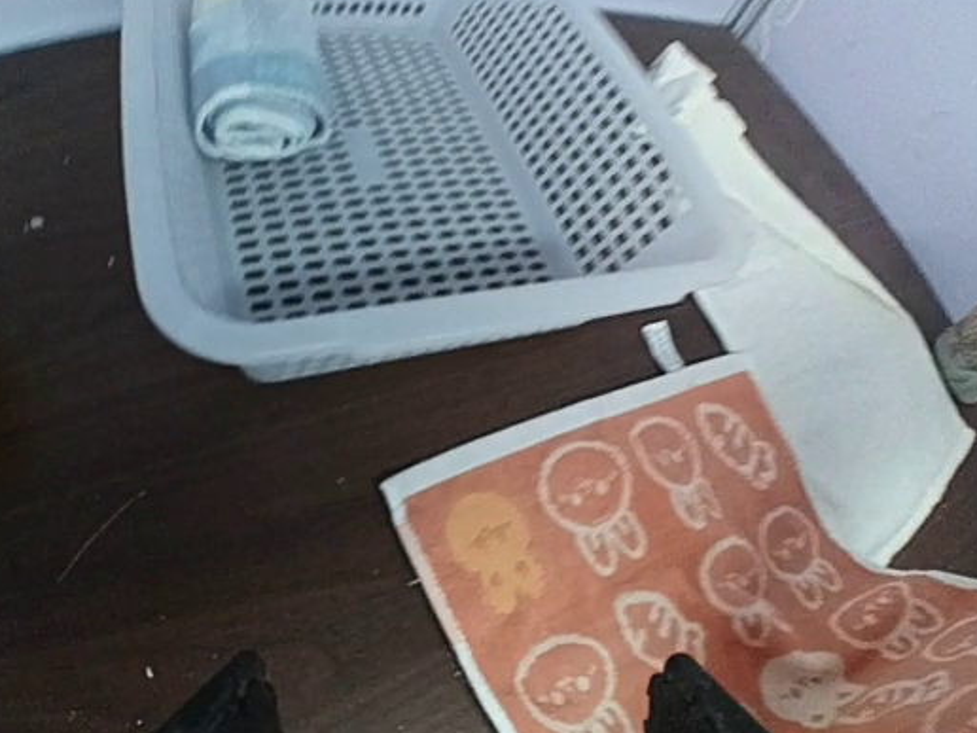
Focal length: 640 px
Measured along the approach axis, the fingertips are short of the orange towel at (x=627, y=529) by 184 mm.
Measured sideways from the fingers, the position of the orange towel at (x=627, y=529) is 84 mm right.
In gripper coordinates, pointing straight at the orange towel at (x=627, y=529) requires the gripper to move down.
